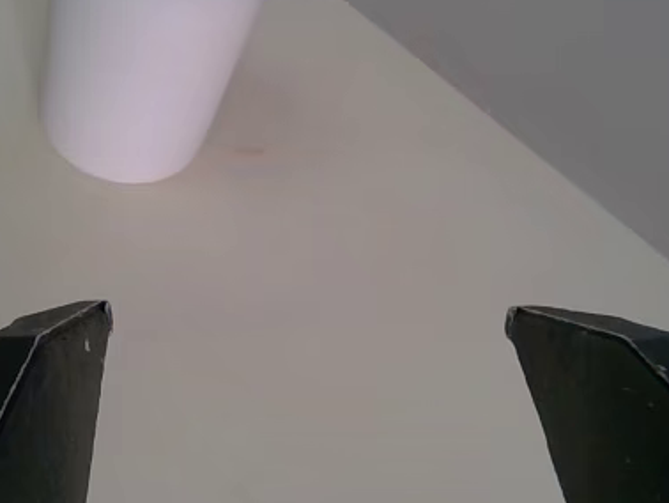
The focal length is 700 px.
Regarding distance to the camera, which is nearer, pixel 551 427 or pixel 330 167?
pixel 551 427

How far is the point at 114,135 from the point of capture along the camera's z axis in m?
0.279

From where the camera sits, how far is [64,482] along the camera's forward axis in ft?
0.257

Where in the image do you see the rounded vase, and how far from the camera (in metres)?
(149, 9), 0.232 metres

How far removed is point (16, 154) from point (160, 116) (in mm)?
72

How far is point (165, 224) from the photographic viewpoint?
1.015 ft

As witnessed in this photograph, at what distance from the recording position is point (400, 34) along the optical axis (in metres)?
0.469

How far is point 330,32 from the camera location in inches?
17.10

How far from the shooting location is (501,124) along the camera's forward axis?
46.8 cm

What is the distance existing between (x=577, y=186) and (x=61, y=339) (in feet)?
1.437

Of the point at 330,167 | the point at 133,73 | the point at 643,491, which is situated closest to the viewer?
the point at 643,491

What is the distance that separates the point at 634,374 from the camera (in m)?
0.078

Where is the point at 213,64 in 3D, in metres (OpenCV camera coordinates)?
(-0.046, -0.071, 0.263)

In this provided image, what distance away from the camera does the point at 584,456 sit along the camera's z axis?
0.286 ft

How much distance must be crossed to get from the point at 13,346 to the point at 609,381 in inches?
2.62

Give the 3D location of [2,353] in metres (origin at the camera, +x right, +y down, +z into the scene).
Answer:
(-0.035, 0.011, 0.071)

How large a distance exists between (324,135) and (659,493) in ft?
1.062

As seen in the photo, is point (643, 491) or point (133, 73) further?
point (133, 73)
